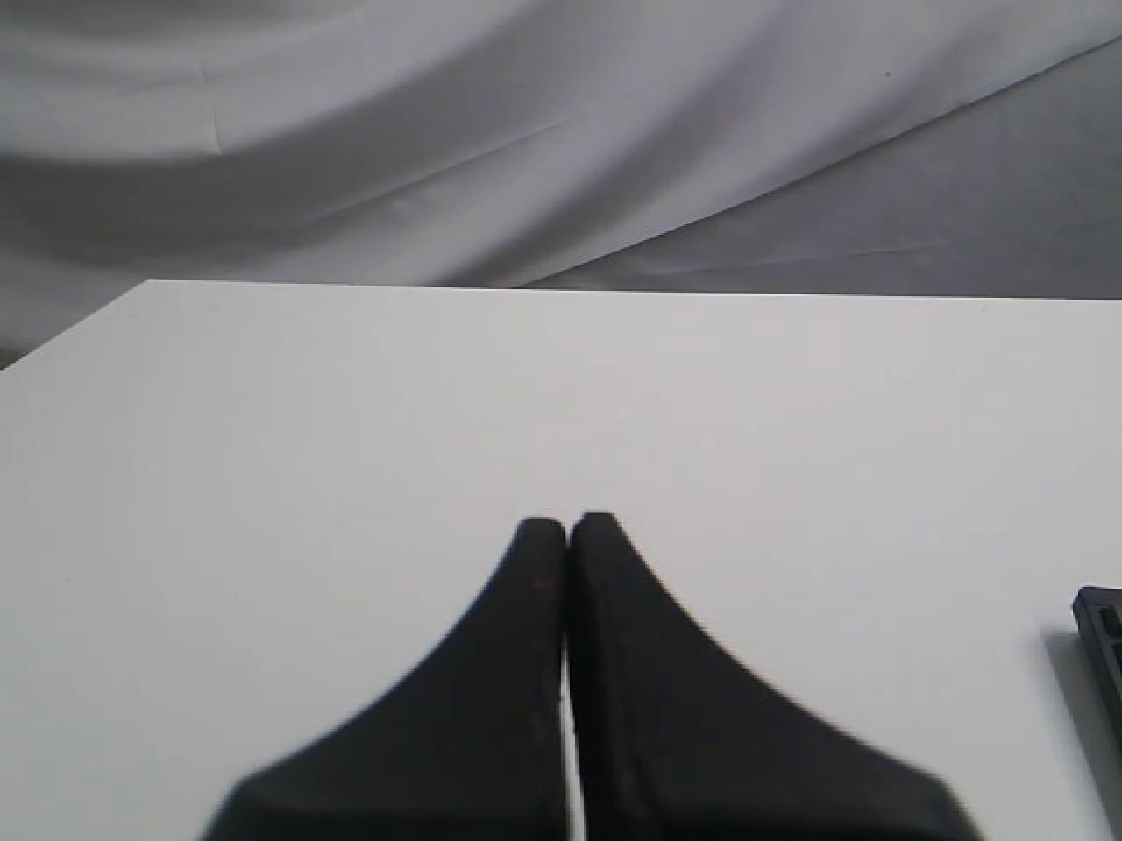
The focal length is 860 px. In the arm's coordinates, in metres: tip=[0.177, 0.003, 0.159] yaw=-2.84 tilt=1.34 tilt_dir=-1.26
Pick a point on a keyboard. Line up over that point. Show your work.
Keyboard: pixel (1101, 635)
Spot straight below the gripper: below the picture
Error right in the picture ≈ 0.187 m
Error up in the picture ≈ 0.126 m
Picture right, in the arm's axes = (cos(yaw), sin(yaw)) = (cos(-2.84), sin(-2.84)) = (-0.955, -0.297)
Picture up, in the arm's axes = (-sin(yaw), cos(yaw)) = (0.297, -0.955)
Move = error right × picture right + error up × picture up = 0.187 × (-0.955, -0.297) + 0.126 × (0.297, -0.955) = (-0.141, -0.176) m
Goal = tip + move = (0.177, 0.003) + (-0.141, -0.176) = (0.036, -0.173) m
Length of the move = √((-0.141)² + (-0.176)²) = 0.226 m
Already lined up (within 0.02 m)? 0.226 ≥ 0.02, so no
